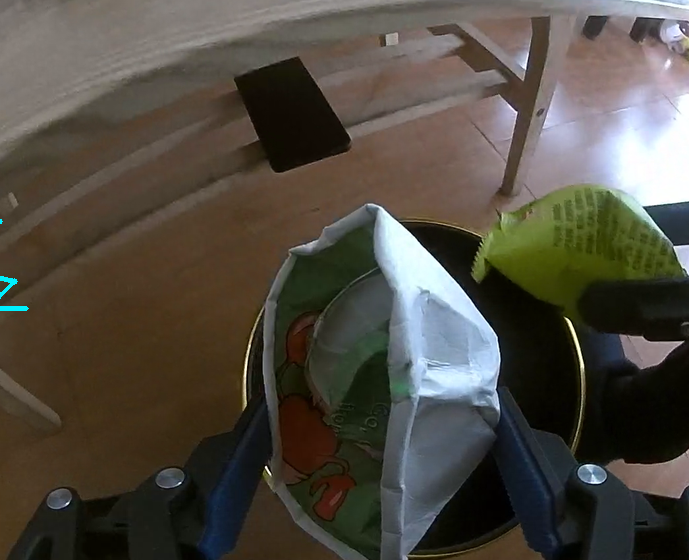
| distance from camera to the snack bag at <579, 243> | 11 cm |
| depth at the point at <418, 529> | 8 cm |
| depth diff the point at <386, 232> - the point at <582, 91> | -71 cm |
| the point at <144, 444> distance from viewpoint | 46 cm |
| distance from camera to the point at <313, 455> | 10 cm |
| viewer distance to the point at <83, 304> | 53 cm |
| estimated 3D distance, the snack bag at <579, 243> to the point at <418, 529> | 9 cm |
